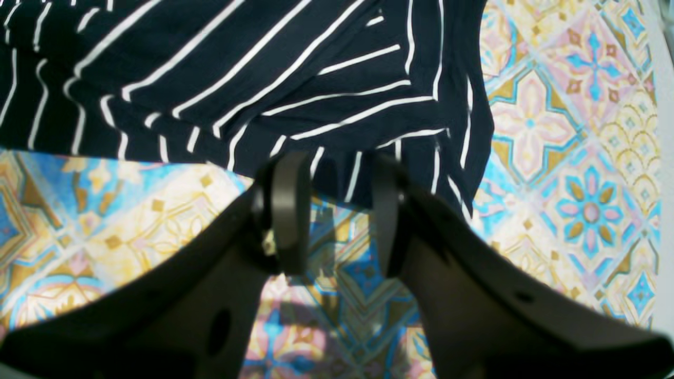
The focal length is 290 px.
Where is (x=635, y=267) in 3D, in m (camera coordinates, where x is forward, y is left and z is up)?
(0.245, -0.257, -0.067)

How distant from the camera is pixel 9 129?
17.3cm

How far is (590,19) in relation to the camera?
0.260 meters

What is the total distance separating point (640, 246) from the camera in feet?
0.814

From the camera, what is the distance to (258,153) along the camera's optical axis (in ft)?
0.645

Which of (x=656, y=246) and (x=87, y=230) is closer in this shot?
(x=87, y=230)

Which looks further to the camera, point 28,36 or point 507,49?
point 507,49

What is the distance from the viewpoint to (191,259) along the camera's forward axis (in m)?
0.067

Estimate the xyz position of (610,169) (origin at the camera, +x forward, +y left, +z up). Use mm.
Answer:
(250, -238, 18)

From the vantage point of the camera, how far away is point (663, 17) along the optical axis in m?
0.282

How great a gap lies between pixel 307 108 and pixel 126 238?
143mm

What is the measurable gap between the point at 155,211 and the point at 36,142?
82 millimetres

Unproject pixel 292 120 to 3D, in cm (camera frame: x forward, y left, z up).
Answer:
(20.3, 3.2, 4.8)

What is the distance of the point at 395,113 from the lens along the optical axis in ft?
0.705

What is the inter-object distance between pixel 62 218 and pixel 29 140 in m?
0.053

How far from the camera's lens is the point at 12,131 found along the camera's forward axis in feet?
0.567

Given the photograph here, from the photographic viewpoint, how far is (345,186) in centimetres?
20.2

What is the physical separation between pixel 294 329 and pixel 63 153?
7.16 inches

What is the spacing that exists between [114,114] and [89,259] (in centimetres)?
9.0

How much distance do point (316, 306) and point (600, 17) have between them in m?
0.357
